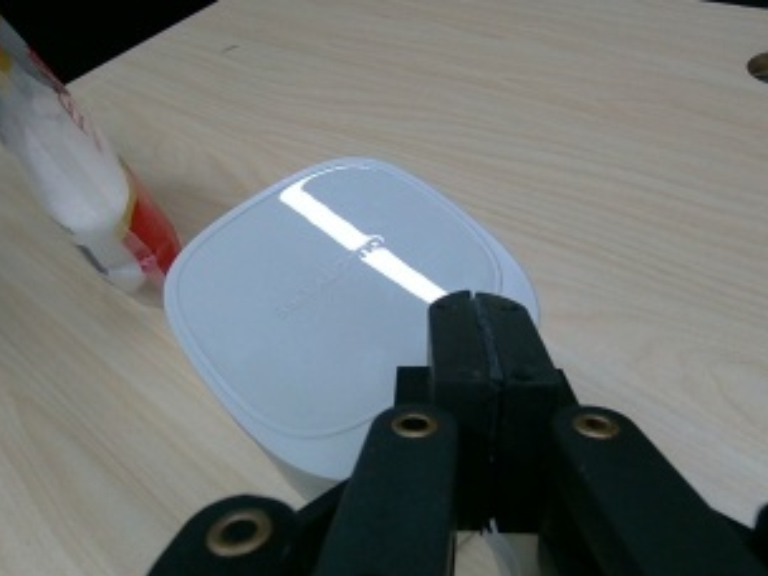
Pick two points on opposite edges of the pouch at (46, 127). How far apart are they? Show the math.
True size ~ 3.2 cm
Opposite edges: (12, 153), (74, 106)
Size in the image = sqrt((74 - 12)**2 + (153 - 106)**2) = 78 px
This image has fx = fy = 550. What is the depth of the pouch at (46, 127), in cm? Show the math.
Depth = focal length * true size / size in the image = 550 * 3.2 / 78 = 22.6 cm
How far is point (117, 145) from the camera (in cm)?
42.2
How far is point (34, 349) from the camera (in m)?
0.295
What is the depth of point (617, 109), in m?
0.363
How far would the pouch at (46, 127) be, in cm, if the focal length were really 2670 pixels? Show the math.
Depth = focal length * true size / size in the image = 2670 * 3.2 / 78 = 109.5 cm
